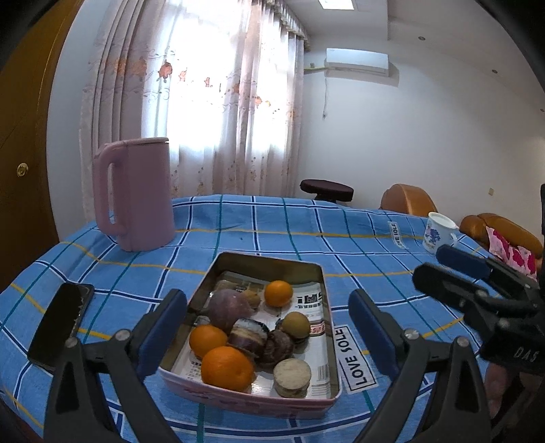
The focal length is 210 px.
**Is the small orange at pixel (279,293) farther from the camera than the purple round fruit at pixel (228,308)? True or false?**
true

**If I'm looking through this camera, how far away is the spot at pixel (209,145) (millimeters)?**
1273 mm

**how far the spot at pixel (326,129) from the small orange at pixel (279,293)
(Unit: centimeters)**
262.9 cm

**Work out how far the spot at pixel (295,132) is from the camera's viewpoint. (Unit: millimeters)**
2288 mm

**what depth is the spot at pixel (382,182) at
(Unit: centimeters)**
225.6 cm

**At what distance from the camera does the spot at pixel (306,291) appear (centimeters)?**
29.0 cm

